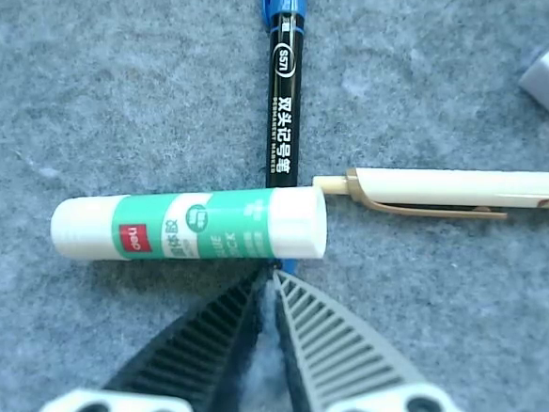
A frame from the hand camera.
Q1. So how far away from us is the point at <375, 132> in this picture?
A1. Approximately 139mm.

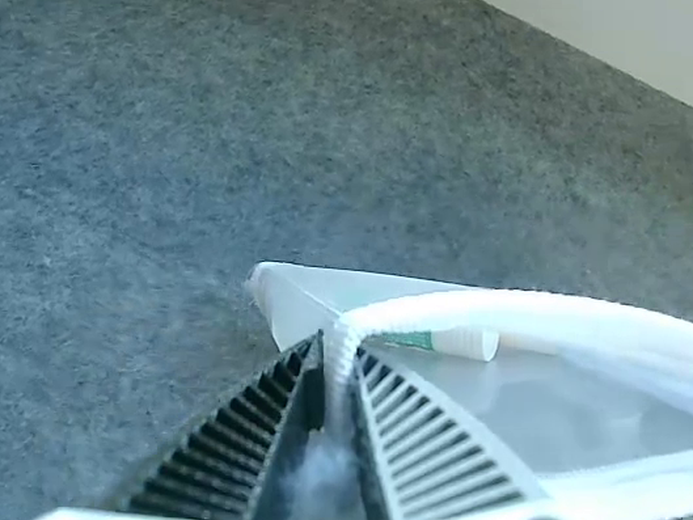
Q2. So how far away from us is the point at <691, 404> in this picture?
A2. Approximately 146mm.

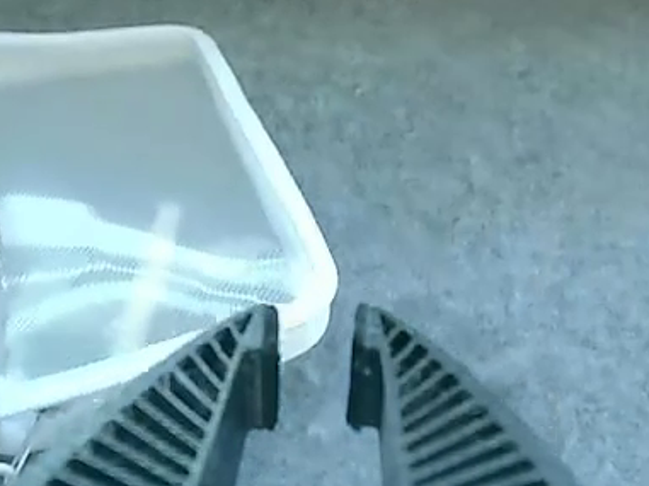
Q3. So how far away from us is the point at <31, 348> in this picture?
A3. Approximately 299mm.

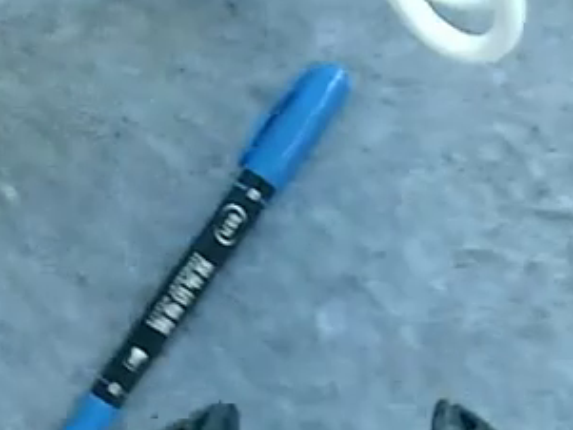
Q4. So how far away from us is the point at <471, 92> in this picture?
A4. Approximately 251mm.

